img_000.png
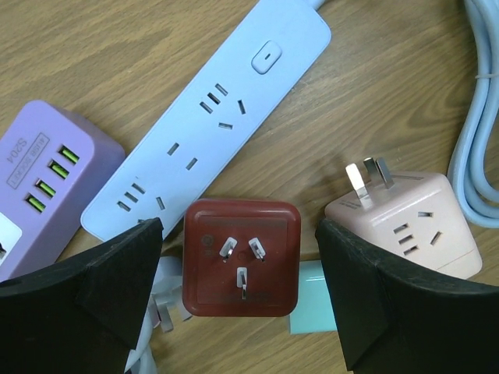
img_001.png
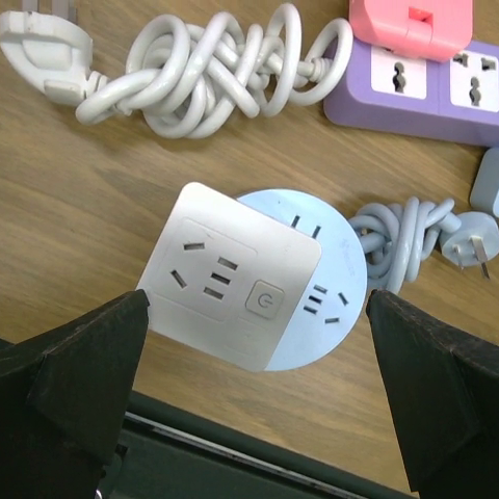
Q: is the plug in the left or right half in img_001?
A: left
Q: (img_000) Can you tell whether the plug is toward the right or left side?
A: right
